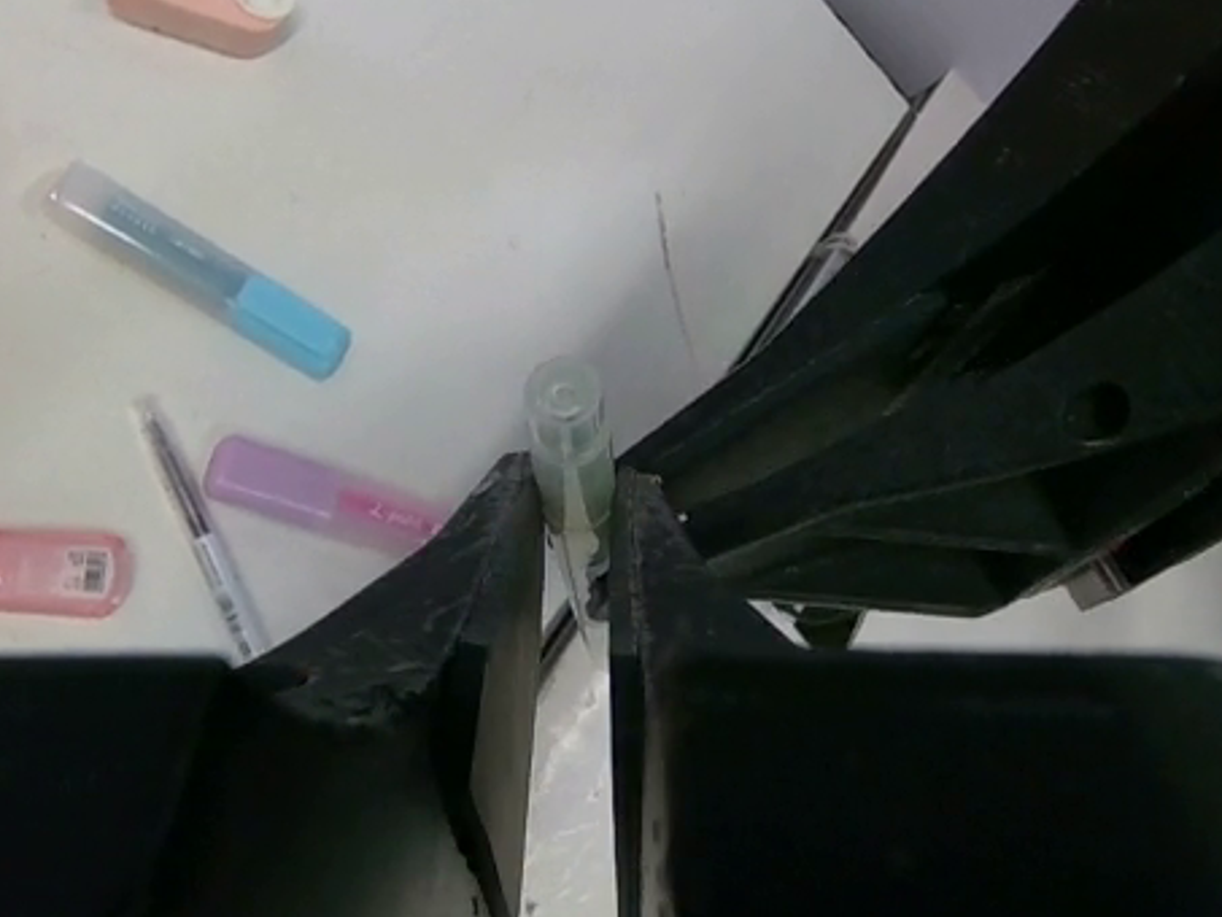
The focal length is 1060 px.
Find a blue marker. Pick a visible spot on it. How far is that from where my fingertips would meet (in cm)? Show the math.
Where the fingertips would meet: pixel (577, 490), depth ≈ 14.9 cm
Blue marker: pixel (276, 319), depth ≈ 39.5 cm
Forward = object depth − fingertip depth = 39.5 − 14.9 = 24.6 cm
Right of the fingertips ≈ -12.2 cm
Down from the fingertips ≈ -3.6 cm
Distance = √(forward² + right² + down²) = √(24.6² + (-12.2)² + (-3.6)²) = 27.7 cm
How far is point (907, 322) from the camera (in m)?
0.16
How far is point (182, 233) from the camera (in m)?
0.39
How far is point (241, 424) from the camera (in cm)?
39.2
